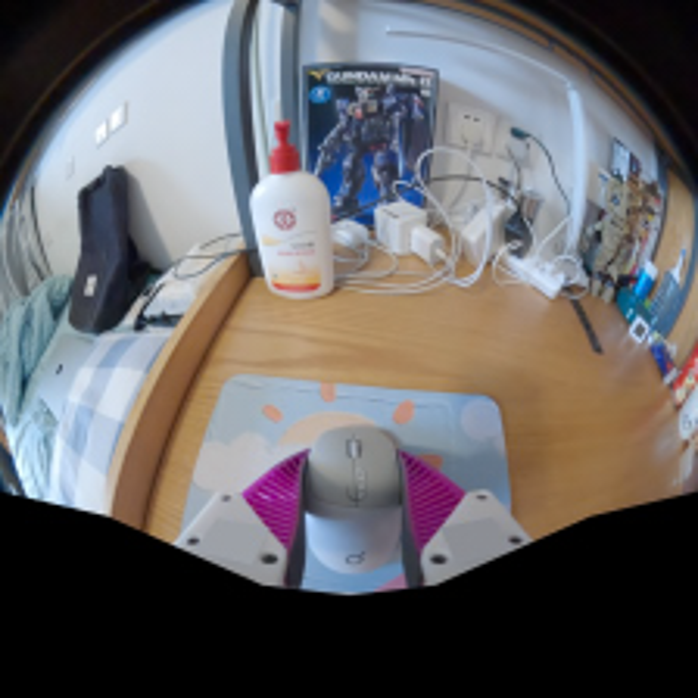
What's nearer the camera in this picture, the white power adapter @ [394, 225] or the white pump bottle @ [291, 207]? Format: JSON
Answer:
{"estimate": "white pump bottle"}
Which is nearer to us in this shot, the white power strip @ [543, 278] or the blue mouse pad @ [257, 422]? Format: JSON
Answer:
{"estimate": "blue mouse pad"}
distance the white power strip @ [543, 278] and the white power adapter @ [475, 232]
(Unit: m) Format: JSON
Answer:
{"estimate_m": 0.130}
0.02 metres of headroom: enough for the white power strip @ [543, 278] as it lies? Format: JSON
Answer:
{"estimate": false}
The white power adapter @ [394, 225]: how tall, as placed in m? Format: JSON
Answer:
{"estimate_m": 0.063}
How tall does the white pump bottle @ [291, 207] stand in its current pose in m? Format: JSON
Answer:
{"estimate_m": 0.166}
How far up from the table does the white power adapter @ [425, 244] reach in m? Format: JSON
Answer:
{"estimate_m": 0.046}
